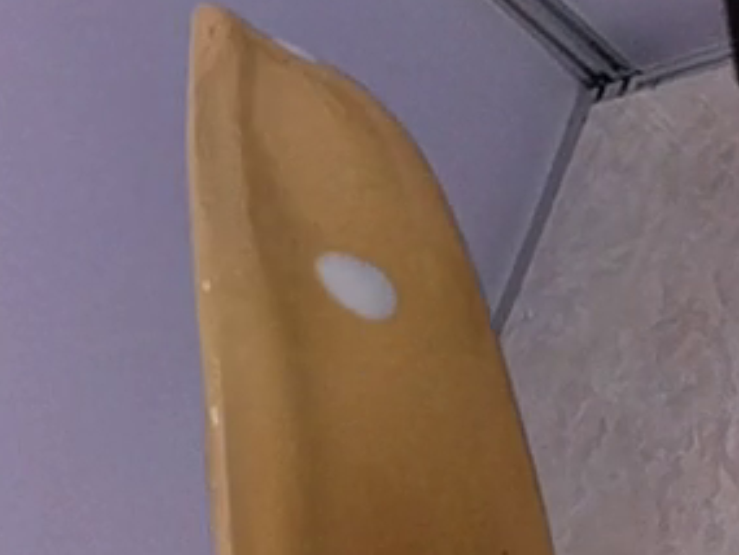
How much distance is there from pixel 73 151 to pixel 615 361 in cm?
36.4

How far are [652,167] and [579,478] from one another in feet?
0.758

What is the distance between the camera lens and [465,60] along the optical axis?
0.719 metres

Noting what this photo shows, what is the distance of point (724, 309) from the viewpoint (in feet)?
1.626

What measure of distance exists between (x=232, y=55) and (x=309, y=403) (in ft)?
0.128

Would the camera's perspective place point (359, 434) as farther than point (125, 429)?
No

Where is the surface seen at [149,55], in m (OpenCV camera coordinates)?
(-0.148, -0.145, 0.588)

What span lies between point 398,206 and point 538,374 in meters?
0.534

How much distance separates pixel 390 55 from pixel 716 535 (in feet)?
1.403

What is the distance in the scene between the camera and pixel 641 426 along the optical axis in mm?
504

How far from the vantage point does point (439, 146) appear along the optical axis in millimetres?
699

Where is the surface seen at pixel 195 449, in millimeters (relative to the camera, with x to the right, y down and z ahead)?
(-114, 113, 586)

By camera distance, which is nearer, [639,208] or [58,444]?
[58,444]

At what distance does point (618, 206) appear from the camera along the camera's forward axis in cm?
63.1

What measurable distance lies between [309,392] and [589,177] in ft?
2.077

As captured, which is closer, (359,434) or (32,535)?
(359,434)

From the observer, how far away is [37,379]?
53.8cm

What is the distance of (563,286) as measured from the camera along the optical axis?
63.9 cm

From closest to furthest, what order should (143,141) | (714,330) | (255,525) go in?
1. (255,525)
2. (714,330)
3. (143,141)

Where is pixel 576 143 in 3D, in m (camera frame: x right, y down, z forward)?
(0.166, -0.107, 0.718)

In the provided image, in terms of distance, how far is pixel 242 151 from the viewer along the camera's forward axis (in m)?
0.085

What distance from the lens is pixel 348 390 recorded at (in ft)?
0.252

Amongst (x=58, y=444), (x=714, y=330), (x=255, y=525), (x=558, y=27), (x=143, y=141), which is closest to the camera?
(x=255, y=525)
